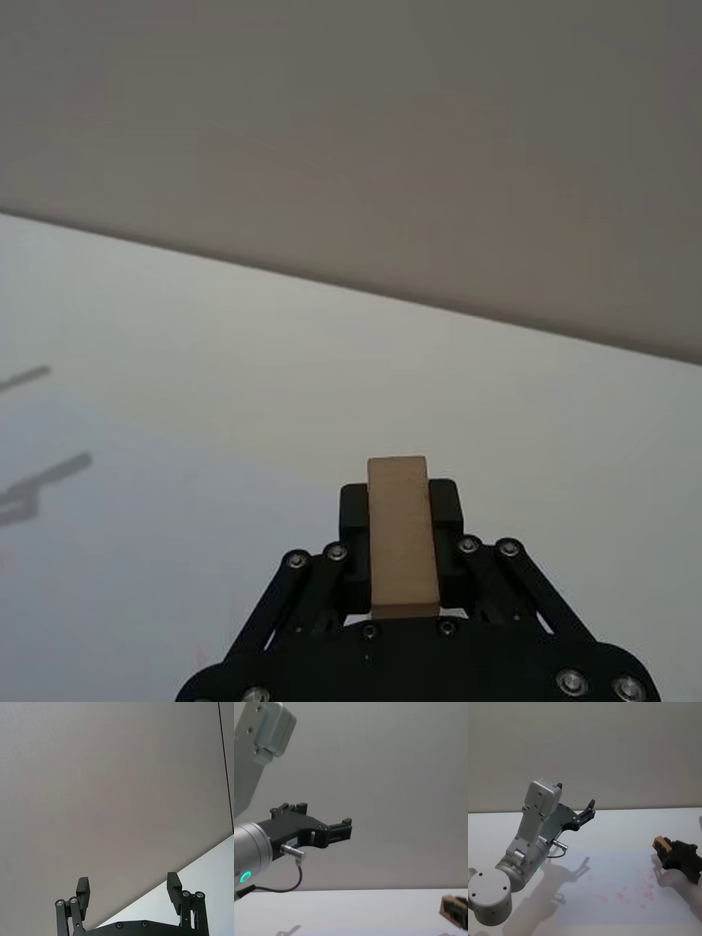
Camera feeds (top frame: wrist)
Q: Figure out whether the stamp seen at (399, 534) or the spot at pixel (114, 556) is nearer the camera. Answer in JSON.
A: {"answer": "stamp seen at (399, 534)"}
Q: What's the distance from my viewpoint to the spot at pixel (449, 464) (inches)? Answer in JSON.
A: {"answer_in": 11.1}
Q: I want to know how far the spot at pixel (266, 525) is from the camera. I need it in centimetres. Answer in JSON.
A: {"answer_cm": 26.3}
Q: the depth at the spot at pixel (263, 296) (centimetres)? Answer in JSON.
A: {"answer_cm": 38.5}
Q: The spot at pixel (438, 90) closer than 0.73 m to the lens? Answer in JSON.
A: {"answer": true}
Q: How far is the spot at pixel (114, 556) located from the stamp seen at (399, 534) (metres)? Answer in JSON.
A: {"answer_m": 0.165}
